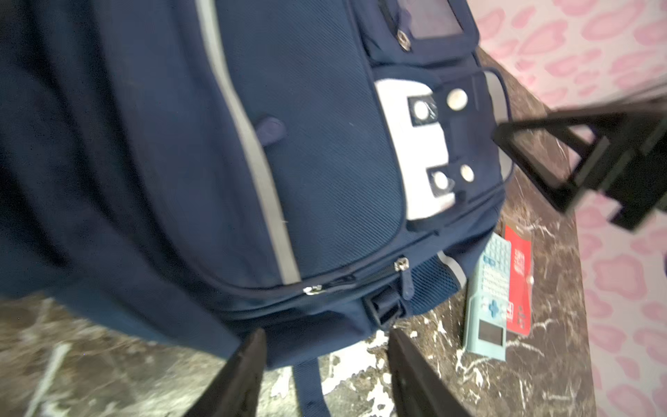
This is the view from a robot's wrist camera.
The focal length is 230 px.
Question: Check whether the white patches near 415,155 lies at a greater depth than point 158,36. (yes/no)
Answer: yes

